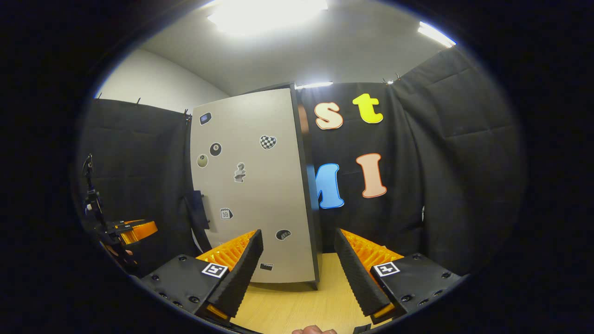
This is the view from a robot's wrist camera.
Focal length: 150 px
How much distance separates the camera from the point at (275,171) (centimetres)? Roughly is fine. I'd estimate 40 centimetres.
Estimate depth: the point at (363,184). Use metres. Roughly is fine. Roughly 0.82 metres from the viewpoint.
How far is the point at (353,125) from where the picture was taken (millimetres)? Close to 878 millimetres.
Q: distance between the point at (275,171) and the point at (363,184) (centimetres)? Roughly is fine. I get 62 centimetres.
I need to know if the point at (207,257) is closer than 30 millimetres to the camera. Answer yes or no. No
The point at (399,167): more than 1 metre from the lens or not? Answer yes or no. No
